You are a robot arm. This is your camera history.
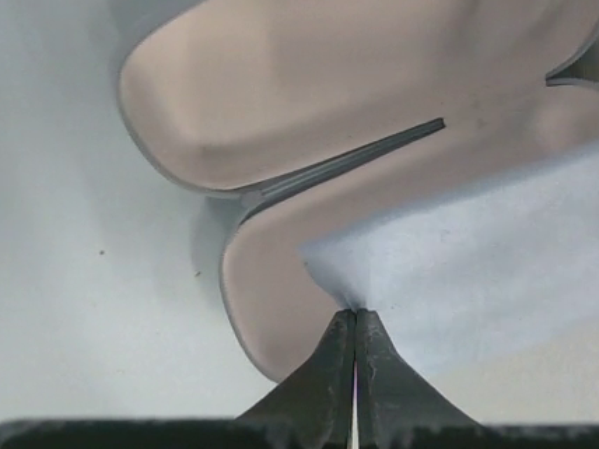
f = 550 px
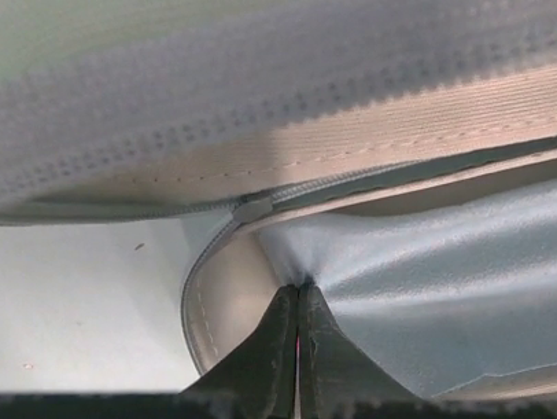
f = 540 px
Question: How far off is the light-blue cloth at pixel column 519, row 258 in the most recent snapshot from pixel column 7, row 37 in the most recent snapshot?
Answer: 142 millimetres

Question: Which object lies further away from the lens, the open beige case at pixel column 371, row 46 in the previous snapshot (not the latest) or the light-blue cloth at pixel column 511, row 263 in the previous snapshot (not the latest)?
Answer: the open beige case

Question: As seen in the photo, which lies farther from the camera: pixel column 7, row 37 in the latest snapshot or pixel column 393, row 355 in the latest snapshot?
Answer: pixel column 393, row 355 in the latest snapshot

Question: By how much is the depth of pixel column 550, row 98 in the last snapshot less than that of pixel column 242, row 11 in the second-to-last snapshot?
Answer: 75 millimetres

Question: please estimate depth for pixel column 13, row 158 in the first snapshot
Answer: 220 millimetres

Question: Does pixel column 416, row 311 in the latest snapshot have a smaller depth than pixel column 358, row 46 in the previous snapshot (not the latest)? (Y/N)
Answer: Y

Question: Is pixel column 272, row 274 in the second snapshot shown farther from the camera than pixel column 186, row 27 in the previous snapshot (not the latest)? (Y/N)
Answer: N

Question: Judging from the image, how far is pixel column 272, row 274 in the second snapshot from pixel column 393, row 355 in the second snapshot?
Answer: 48 millimetres

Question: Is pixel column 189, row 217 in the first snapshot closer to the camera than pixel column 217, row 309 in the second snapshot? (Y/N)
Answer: N

